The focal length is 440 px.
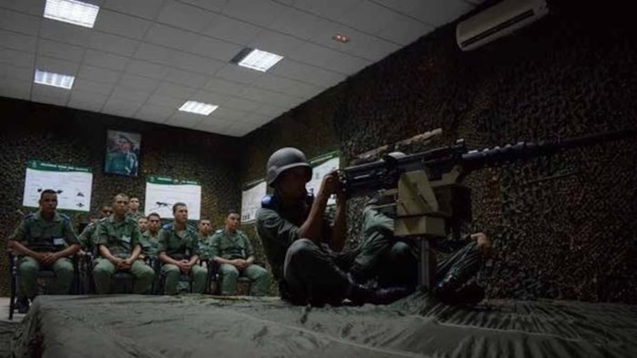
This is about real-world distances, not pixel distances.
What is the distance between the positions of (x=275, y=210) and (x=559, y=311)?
1.45 metres

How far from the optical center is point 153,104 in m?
6.60

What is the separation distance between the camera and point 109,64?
5301mm

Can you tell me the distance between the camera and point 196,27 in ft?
14.6

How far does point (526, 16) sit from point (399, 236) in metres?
2.33

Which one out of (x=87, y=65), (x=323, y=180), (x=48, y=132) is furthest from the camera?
(x=48, y=132)

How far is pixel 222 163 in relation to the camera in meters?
8.09

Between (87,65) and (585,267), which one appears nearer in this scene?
(585,267)

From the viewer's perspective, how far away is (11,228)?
248 inches

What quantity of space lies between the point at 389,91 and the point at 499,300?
2.61 m

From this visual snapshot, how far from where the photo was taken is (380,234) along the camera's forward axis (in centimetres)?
254

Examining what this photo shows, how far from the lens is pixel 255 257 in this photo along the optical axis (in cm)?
744

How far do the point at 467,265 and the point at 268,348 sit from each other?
4.86 feet

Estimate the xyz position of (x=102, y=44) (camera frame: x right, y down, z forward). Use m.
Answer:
(-2.35, -1.46, 4.82)

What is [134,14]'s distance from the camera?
4242 mm

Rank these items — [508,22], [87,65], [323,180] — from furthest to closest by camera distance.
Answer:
[87,65] > [508,22] > [323,180]

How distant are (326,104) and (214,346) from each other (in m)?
5.27

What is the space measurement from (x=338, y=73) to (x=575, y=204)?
322cm

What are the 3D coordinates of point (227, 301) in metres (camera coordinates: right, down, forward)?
(-0.49, 0.65, 2.36)

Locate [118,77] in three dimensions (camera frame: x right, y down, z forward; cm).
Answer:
(-255, -130, 566)

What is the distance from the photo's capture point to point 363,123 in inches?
209

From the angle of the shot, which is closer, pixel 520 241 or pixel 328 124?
pixel 520 241

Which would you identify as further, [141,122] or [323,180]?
[141,122]
